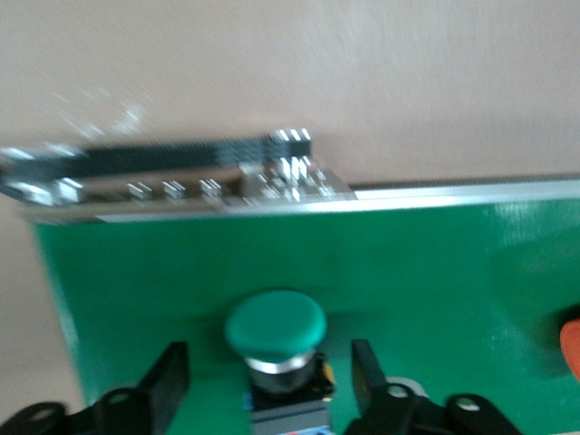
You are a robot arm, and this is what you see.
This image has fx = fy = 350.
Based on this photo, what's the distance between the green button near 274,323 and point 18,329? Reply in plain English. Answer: Roughly 18.5cm.
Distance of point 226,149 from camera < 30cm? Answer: yes
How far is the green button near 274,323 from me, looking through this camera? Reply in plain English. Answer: About 15.2cm.
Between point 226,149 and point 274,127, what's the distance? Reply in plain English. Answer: About 5.1cm, straight-line.
